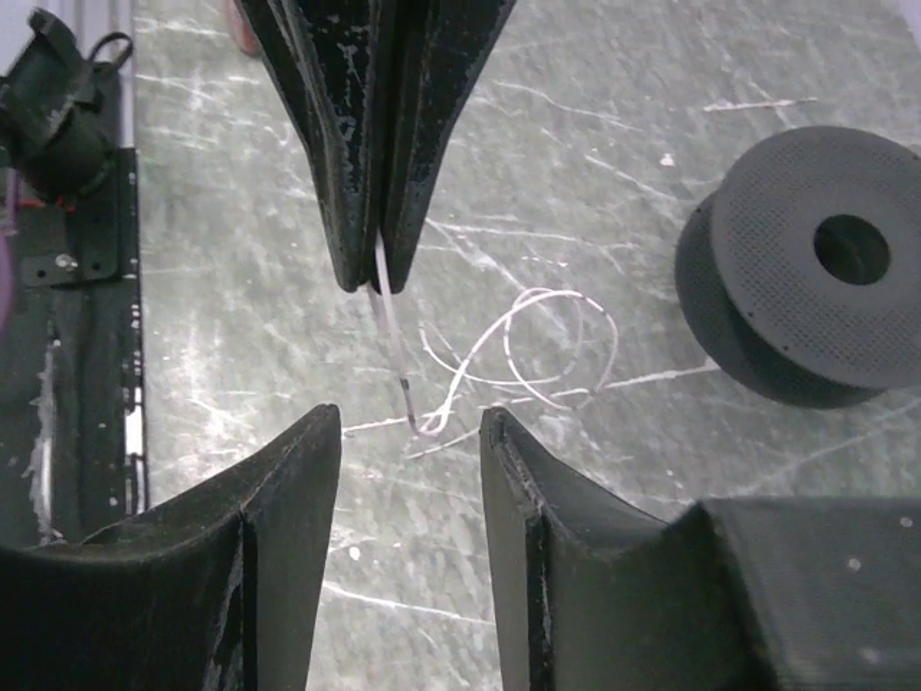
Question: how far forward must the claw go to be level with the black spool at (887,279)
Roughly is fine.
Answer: 0.22 metres.

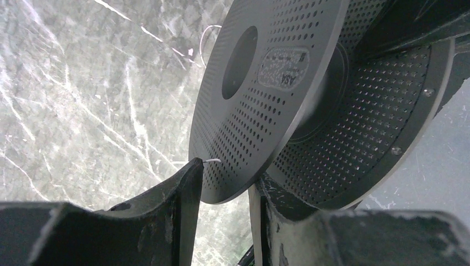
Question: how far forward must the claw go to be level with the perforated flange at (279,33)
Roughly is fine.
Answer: 0.04 metres.

